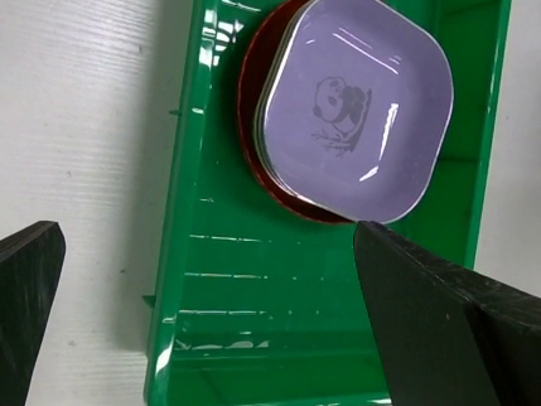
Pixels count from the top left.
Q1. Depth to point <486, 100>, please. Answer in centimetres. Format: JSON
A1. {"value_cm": 38.5}

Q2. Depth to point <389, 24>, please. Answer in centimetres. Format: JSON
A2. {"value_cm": 33.8}

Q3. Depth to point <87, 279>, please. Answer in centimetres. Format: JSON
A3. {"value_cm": 31.4}

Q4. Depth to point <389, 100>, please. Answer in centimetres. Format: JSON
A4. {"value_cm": 37.0}

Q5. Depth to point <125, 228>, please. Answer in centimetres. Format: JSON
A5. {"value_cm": 32.2}

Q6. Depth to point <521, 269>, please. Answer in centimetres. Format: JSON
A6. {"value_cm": 51.7}

